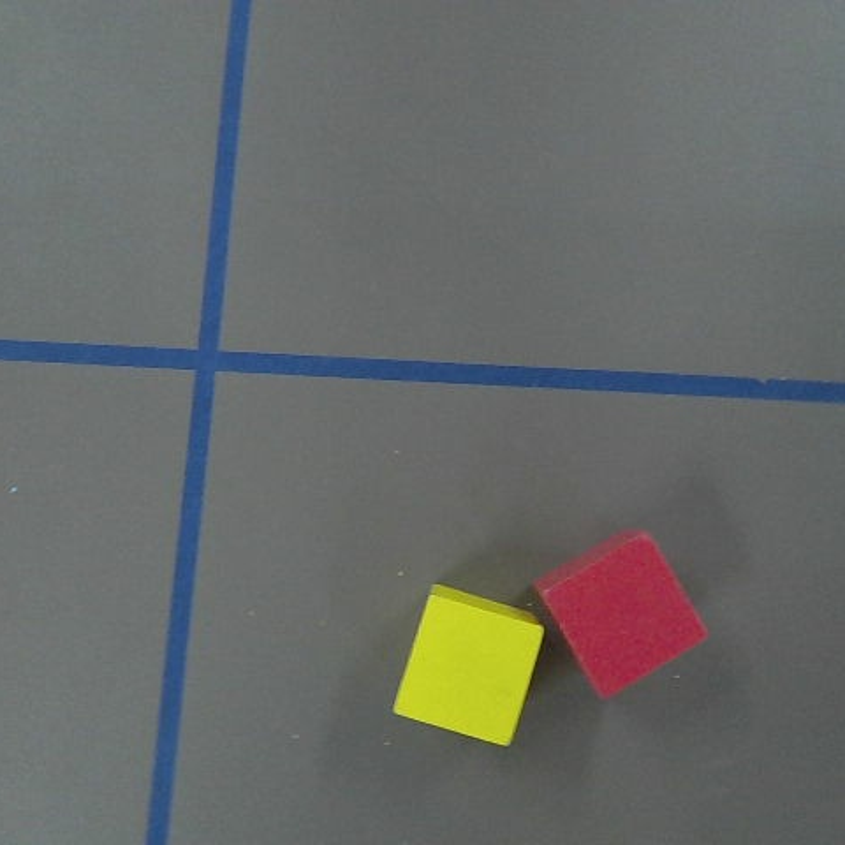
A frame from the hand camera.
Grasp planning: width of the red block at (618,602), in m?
Roughly 0.049 m
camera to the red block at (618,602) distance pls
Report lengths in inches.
Roughly 12.6 in
